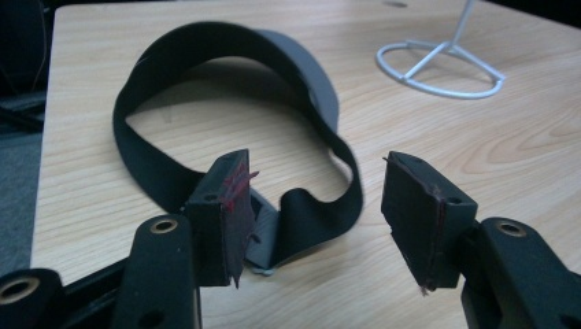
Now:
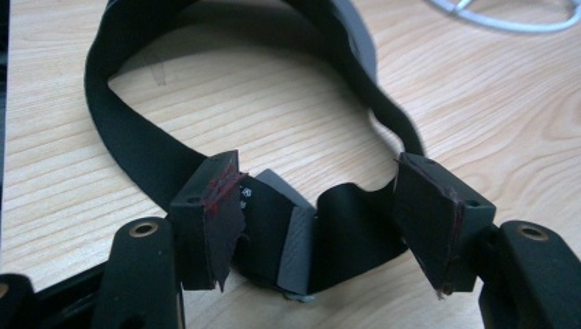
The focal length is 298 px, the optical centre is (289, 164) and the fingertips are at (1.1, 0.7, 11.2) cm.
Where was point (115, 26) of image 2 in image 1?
[139, 76]
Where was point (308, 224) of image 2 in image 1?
[273, 219]
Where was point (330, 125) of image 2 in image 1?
[298, 156]
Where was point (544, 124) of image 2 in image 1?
[463, 162]
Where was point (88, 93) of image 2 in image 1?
[114, 123]
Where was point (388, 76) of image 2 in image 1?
[346, 123]
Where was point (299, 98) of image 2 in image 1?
[275, 136]
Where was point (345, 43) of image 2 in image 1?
[307, 95]
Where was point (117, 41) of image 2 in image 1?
[140, 87]
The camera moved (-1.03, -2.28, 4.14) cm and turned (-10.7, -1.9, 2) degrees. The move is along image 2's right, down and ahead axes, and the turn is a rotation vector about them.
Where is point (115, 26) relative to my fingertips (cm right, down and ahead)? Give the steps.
Same point in image 1: (139, 76)
Lens distortion: small
With the camera's turn undone = (139, 76) rotated by (10.7, 1.9, -2) degrees = (136, 19)
Shift in x = 136 − 115 = 21 px
Pixels from centre = 136 − 289 = -153 px
Depth = (focal length × move right − pixels from centre × move ahead) / shift = (298 × (-1.03) − (-153) × 4.14) / 21 = (-306.94 − (-633.42)) / 21 = 326.48 / 21 = 15.5 cm
Right of the camera = (x − centre x) × depth / focal length = (115 − 289) × 15.5 / 298 = -9.1 cm
Down from the camera = (y − centre y) × depth / focal length = (26 − 164) × 15.5 / 298 = -7.2 cm
Offset = (right, down, depth) − fingertips = (-9.1, -7.2, 15.5) − (1.1, 0.7, 11.2) = (-10.2, -7.9, 4.3) cm
Between the fingers? no
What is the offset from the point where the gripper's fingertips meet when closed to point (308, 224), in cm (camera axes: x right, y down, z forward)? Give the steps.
Same point in image 1: (273, 219)
Lens distortion: small
With the camera's turn undone = (273, 219) rotated by (10.7, 1.9, -2) degrees = (284, 163)
Shift in y = 163 − 224 = -61 px
Pixels from centre = 163 − 164 = -1 px
Depth = (focal length × move down − pixels from centre × move ahead) / shift = (298 × (-2.28) − (-1) × 4.14) / (-61) = (-679.44 − (-4.14)) / (-61) = -675.3 / (-61) = 11.1 cm
Right of the camera = (x − centre x) × depth / focal length = (308 − 289) × 11.1 / 298 = 0.7 cm
Down from the camera = (y − centre y) × depth / focal length = (224 − 164) × 11.1 / 298 = 2.2 cm
Offset = (right, down, depth) − fingertips = (0.7, 2.2, 11.1) − (1.1, 0.7, 11.2) = (-0.4, 1.5, -0.1) cm
Between the fingers? maybe
